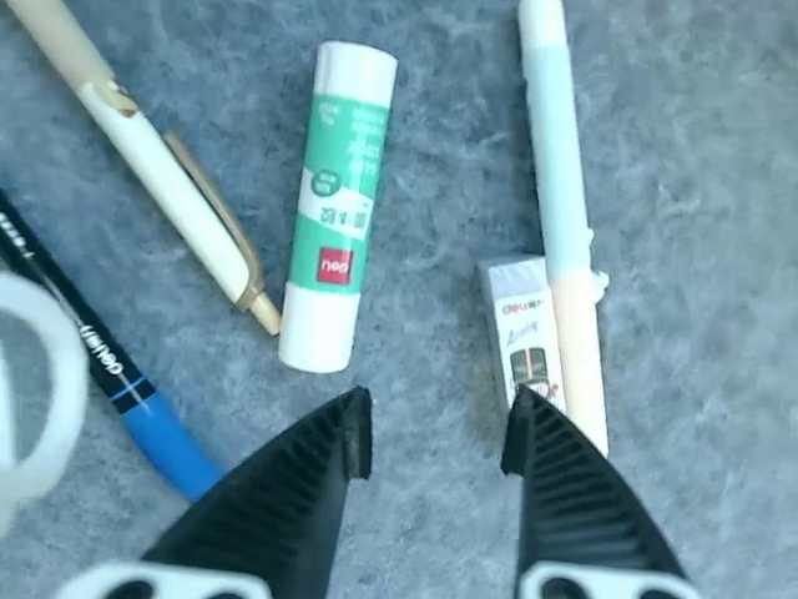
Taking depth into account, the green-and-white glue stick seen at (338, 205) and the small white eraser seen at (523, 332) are 59mm apart.
